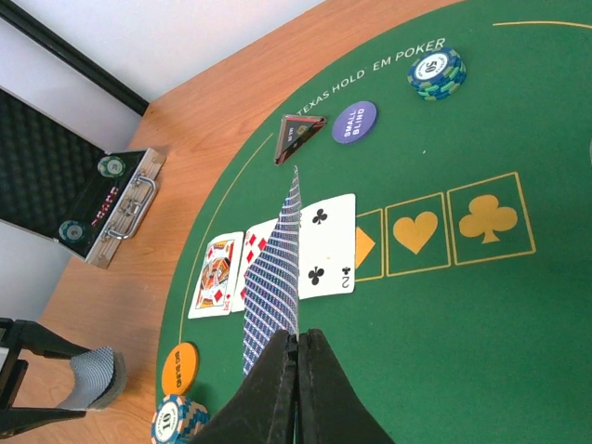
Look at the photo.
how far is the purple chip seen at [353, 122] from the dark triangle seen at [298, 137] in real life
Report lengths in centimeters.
6.2 centimeters
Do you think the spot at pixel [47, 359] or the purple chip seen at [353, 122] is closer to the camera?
The purple chip seen at [353, 122]
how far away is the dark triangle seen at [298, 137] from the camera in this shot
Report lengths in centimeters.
37.2 centimeters
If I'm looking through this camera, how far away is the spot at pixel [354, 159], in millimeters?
318 millimeters
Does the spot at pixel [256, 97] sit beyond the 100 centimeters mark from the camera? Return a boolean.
False
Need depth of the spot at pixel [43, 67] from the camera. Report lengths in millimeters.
734 millimeters
